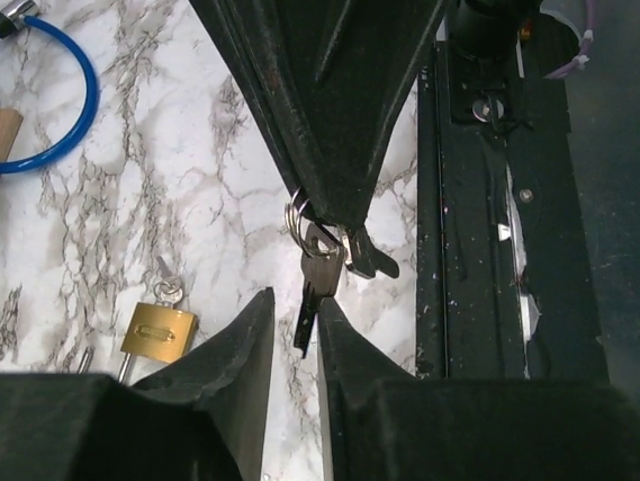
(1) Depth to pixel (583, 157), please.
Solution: 42.3 centimeters
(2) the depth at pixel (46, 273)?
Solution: 42.2 centimeters
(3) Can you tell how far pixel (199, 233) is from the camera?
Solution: 42.5 centimeters
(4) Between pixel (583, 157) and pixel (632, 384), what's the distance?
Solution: 20.8 centimeters
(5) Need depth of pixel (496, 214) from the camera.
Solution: 41.0 centimeters
